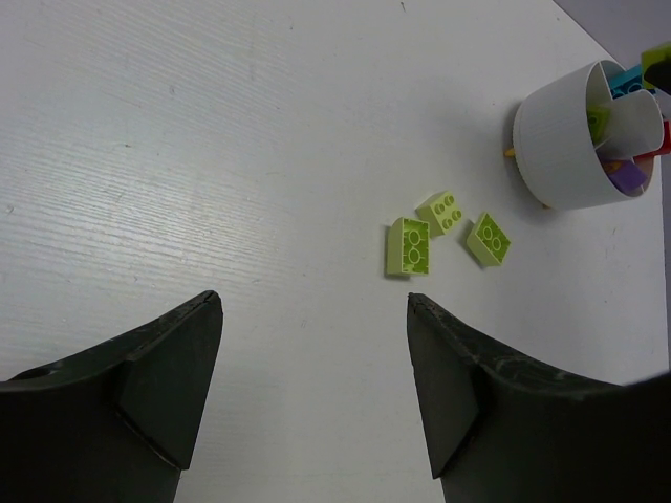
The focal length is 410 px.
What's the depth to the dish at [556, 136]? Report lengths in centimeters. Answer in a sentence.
The dish at [556, 136] is at a depth of 40.9cm.
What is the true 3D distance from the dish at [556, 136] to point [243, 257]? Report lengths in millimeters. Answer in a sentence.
The straight-line distance between the dish at [556, 136] and point [243, 257] is 333mm.
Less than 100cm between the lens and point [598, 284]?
Yes.
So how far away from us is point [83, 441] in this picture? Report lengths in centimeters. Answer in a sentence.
The range from the camera to point [83, 441] is 6.7cm.
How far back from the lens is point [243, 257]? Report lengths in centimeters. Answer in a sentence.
The depth of point [243, 257] is 29.5cm.
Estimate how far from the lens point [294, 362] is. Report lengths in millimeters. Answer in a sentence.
The camera sees point [294, 362] at a depth of 306mm.
